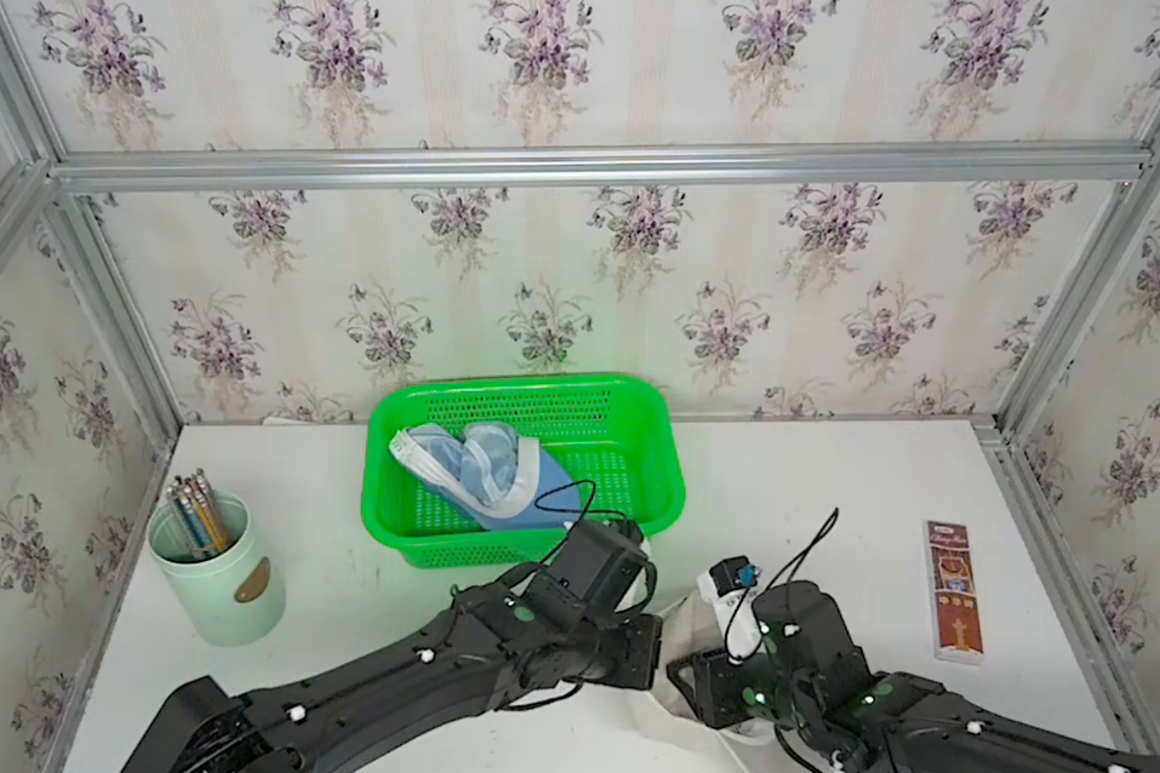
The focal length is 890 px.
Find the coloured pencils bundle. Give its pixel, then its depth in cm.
(201, 520), 92.3 cm
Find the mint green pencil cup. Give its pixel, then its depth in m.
(233, 596), 0.938 m
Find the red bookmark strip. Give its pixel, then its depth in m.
(955, 612), 1.022 m
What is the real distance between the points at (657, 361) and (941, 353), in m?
0.39
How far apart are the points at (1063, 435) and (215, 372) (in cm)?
114.4
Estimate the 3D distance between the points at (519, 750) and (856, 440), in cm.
65.0
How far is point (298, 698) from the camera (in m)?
0.50
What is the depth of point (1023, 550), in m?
1.10
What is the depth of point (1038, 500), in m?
1.21
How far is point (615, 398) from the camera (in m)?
1.16
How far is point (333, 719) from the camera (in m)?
0.49
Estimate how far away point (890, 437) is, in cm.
125.4
